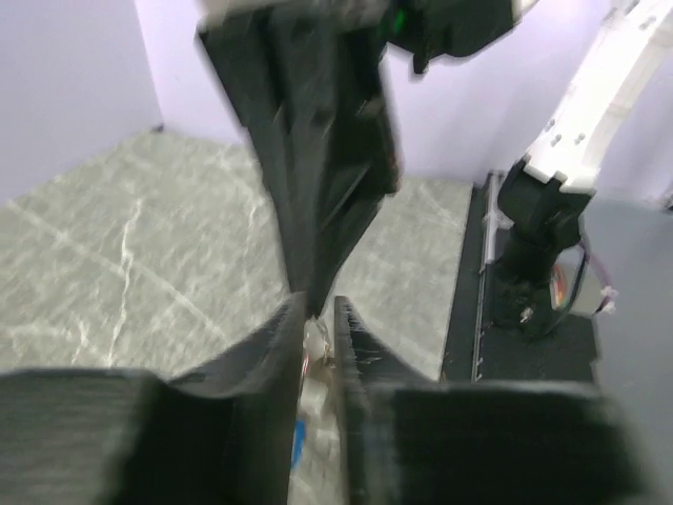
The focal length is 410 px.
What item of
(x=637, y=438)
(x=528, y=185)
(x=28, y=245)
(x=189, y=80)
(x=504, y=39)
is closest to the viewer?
(x=637, y=438)

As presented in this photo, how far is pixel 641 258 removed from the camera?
0.562 m

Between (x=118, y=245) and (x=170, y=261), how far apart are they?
91 mm

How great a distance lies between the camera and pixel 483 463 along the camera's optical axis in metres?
0.030

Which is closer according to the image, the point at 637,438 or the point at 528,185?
the point at 637,438

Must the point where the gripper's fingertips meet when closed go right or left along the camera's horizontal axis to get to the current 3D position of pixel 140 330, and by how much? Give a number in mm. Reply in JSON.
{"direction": "left", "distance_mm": 210}

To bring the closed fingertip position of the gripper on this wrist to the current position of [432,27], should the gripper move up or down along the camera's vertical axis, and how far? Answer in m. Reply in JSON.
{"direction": "up", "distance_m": 0.152}

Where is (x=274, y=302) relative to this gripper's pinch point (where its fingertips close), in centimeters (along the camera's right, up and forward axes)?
(-6.6, -3.9, 34.3)

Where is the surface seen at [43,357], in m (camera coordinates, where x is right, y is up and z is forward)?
(-0.304, -0.106, 0.424)

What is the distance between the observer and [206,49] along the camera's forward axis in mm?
166

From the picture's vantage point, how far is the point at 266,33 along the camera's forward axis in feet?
0.524

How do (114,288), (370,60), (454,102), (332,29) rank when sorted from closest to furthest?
(332,29)
(370,60)
(114,288)
(454,102)

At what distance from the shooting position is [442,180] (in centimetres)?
73.9

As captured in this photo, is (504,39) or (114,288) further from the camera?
(504,39)

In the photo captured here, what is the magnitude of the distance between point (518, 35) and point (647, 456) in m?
0.576

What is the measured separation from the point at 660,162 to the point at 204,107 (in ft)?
2.786

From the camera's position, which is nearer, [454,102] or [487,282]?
[487,282]

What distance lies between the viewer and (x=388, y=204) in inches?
26.37

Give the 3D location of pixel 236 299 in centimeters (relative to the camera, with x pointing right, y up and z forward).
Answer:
(-11.9, -5.3, 49.5)

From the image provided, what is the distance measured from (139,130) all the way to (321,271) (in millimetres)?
868

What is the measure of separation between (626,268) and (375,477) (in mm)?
636

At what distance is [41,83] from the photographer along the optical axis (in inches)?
26.19

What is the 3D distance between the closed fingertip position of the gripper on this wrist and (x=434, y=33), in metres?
0.189

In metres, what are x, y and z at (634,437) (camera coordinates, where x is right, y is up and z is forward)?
(0.265, -0.161, 0.361)

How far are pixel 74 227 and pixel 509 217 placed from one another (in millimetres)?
601

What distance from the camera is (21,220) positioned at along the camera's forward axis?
0.616 meters

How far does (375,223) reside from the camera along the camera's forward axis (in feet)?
2.050
